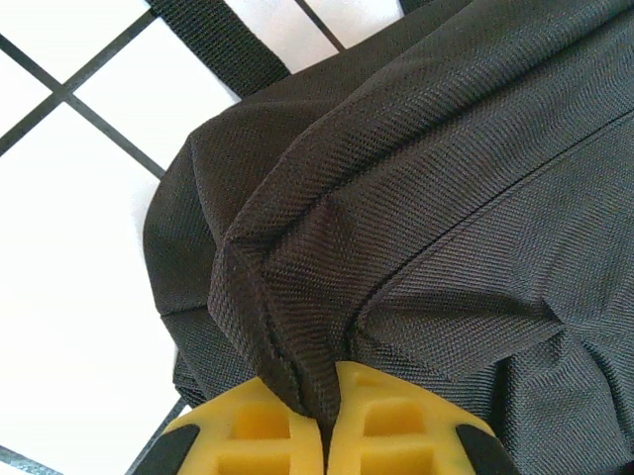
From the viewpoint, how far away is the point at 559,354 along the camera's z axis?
0.17 metres

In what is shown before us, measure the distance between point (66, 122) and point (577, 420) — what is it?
240 millimetres

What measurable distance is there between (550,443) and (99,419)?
0.595 ft

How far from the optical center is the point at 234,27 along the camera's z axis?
0.16 meters

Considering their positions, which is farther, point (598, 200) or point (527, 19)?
point (598, 200)

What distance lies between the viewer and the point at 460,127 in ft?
0.39

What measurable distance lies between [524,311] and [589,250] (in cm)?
5.5

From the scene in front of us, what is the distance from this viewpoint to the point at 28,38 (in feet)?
0.42

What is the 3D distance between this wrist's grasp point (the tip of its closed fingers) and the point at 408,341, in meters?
0.04

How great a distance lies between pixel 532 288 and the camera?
162 mm

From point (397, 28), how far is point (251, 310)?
0.488 ft

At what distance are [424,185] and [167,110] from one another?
0.10 m

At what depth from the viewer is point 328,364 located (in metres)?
0.08

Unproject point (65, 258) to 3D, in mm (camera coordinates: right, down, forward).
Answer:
(-84, 6, 130)

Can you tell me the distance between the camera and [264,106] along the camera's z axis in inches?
5.39

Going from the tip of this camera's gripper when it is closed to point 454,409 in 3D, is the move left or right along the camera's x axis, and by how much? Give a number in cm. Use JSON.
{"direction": "right", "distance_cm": 2.3}

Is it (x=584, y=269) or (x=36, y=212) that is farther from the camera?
(x=584, y=269)

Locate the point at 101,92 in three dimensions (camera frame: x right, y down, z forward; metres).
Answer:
(-0.075, -0.052, 0.137)

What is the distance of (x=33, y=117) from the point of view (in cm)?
12.8

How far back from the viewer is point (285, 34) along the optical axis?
0.17 meters

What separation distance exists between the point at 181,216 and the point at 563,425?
7.17 inches

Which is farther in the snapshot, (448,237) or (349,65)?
(349,65)

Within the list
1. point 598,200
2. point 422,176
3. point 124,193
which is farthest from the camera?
point 598,200

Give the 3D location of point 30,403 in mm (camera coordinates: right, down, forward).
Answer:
(-91, 53, 125)

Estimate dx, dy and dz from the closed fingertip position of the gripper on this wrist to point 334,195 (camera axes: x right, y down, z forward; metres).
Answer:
(0.004, -0.046, 0.010)

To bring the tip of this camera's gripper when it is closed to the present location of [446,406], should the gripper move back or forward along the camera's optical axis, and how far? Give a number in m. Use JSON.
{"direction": "back", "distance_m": 0.023}

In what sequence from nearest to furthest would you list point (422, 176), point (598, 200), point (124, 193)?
point (422, 176), point (124, 193), point (598, 200)
